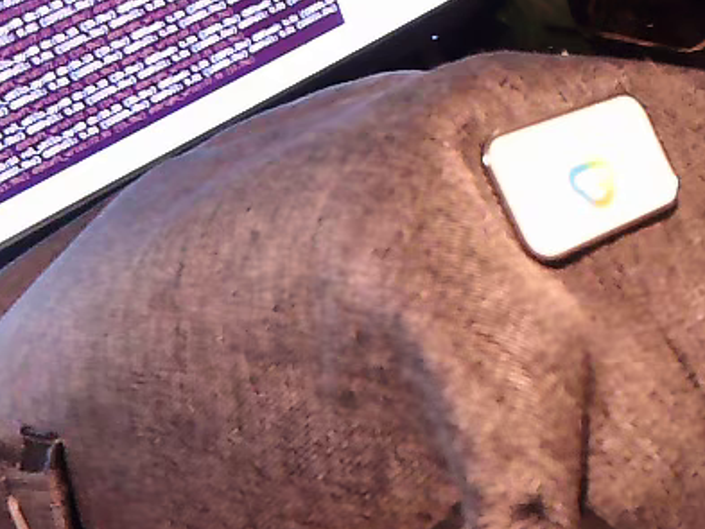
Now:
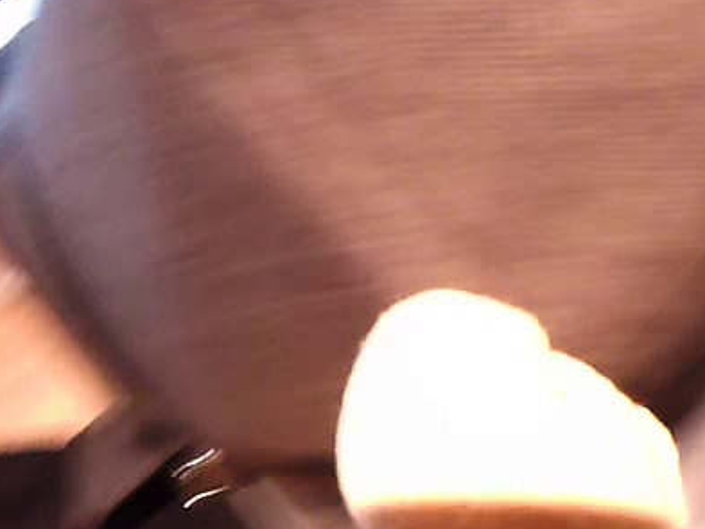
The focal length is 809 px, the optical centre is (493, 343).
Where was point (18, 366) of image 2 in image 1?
out of view
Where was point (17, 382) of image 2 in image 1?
out of view
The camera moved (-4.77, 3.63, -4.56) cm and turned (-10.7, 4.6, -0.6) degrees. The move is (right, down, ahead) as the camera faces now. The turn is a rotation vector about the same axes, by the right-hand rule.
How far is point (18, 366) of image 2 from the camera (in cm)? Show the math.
In image 1: out of view, so can't triangulate
Estimated depth ≈ 49.0 cm
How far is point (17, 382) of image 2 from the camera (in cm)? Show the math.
In image 1: out of view, so can't triangulate
Estimated depth ≈ 48.4 cm
